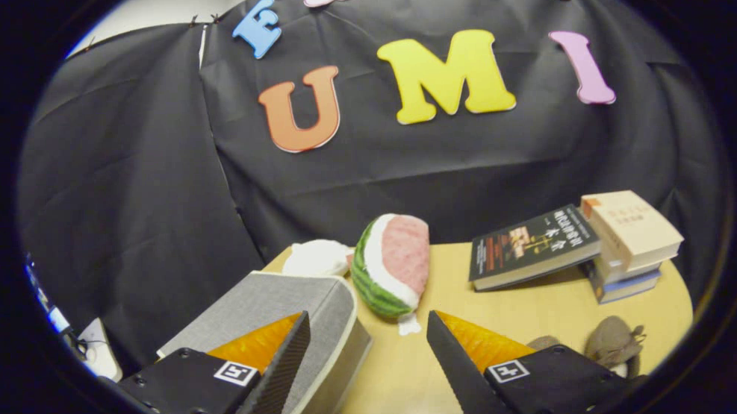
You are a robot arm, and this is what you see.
Could you tell me the width of the watermelon-slice plush?
a) 0.14 meters
b) 0.29 meters
a)
I'm wondering how far the grey fabric storage box at pixel (x=330, y=370) is from the watermelon-slice plush at pixel (x=390, y=260).
a) 0.51 meters
b) 0.11 meters
c) 0.24 meters
d) 1.08 meters
c)
What distance separates the grey fabric storage box from the camera?
a) 0.16 meters
b) 0.24 meters
b)
